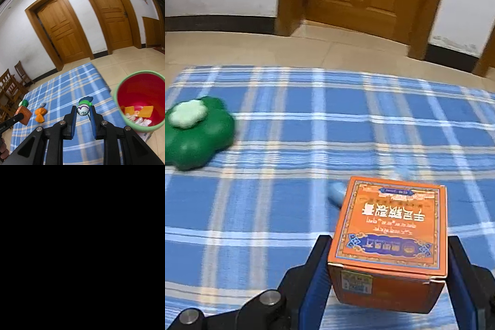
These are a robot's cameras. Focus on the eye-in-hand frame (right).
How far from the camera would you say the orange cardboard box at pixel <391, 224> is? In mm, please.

Maybe 110 millimeters.

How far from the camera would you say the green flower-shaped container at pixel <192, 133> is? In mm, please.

Maybe 254 millimeters.

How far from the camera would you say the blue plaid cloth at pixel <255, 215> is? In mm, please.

Maybe 231 millimeters.

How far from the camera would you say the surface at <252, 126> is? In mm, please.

Maybe 305 millimeters.

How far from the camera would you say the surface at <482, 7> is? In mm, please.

Maybe 1334 millimeters.

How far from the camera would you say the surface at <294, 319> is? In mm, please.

Maybe 73 millimeters.

